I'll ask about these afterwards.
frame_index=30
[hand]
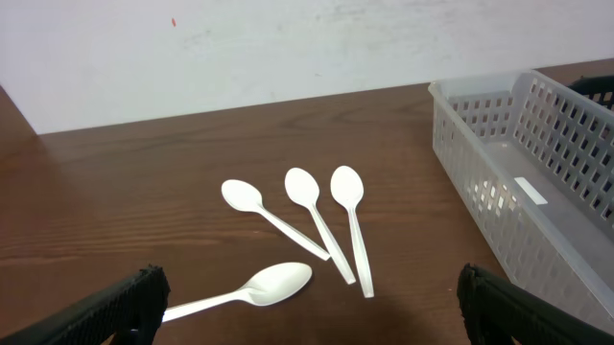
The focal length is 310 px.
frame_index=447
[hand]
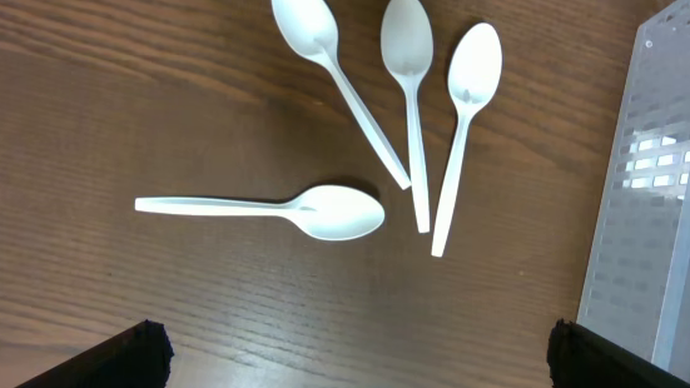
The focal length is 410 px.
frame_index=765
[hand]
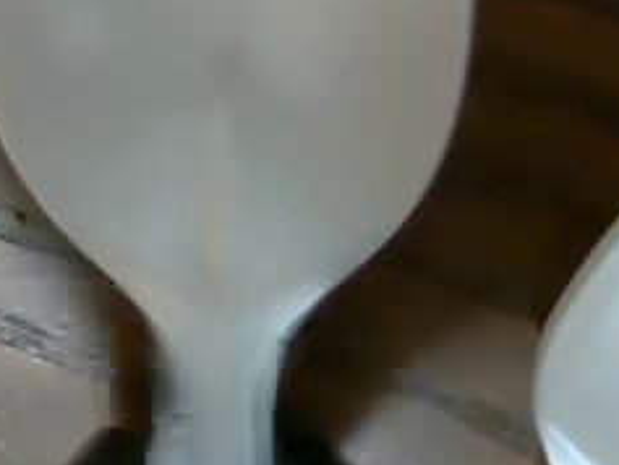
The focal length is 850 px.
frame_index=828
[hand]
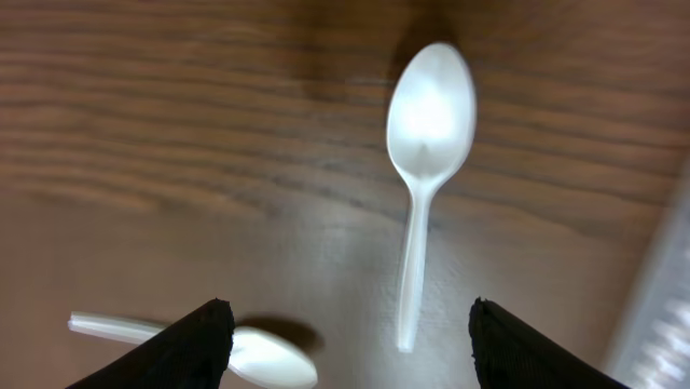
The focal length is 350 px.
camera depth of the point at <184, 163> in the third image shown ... 3 in
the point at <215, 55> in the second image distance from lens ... 11 in
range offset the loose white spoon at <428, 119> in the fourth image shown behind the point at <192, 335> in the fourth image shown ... 3 in
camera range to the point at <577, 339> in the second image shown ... 3 in
